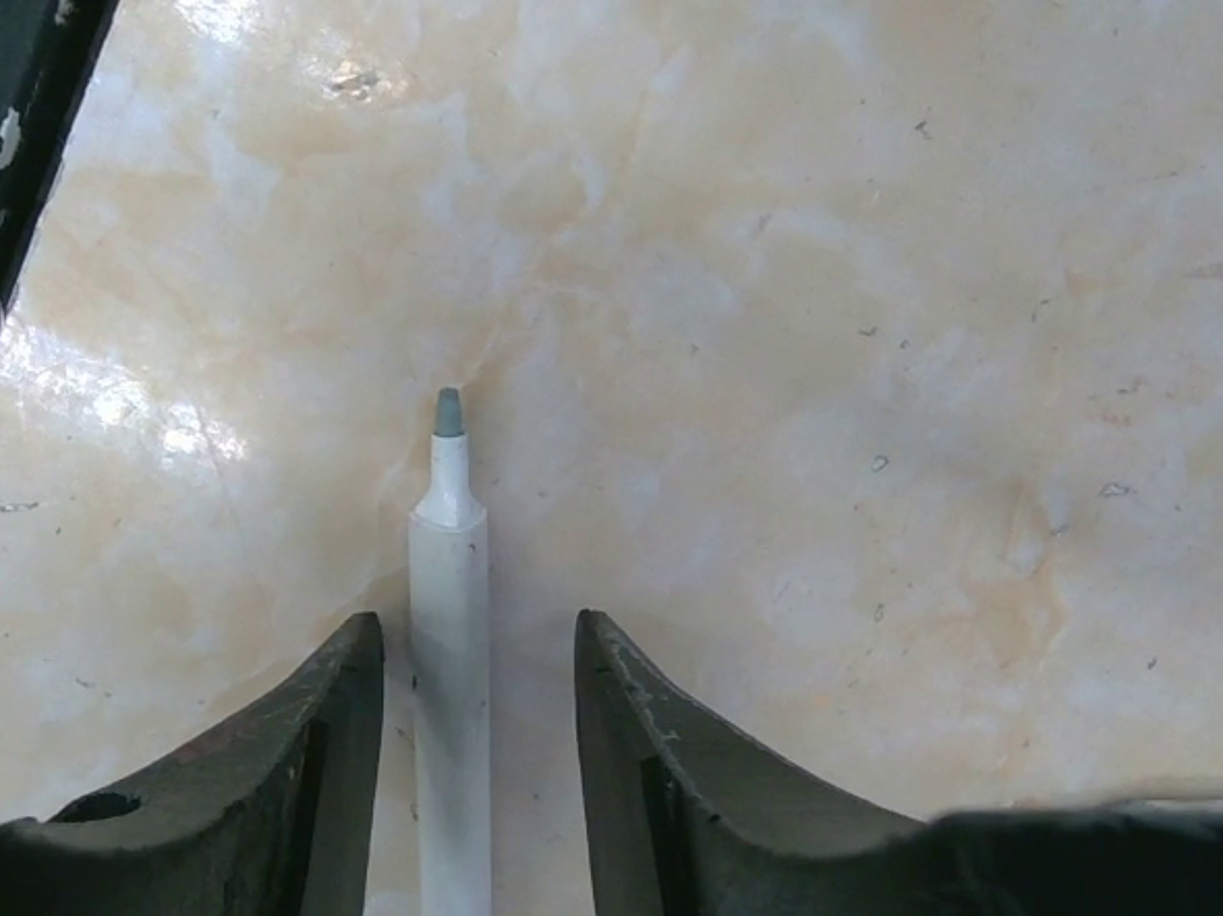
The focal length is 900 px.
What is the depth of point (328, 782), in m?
0.09
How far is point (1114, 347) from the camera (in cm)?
15.0
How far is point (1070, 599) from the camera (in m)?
0.17
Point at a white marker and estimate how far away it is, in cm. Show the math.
Position in the image: (446, 533)
Edge pixels: (414, 687), (487, 686)
Apparent size = sqrt((487 - 414)**2 + (687 - 686)**2) = 73 px
Actual size ~ 1.2 cm
Depth = focal length * actual size / apparent size = 900 * 1.2 / 73 = 14.8 cm
